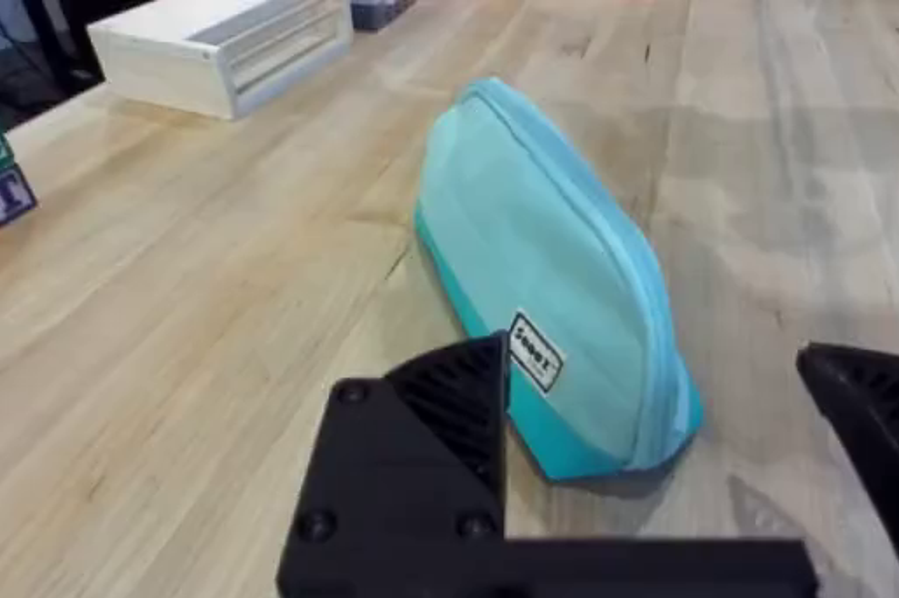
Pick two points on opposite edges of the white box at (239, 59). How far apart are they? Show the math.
Real size ≈ 19.3 cm
Opposite edges: (100, 59), (329, 59)
Size in pixels = 329 - 100 = 229 px
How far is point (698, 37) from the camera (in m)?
0.84
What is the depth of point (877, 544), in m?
0.25
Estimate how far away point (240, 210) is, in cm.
41.7
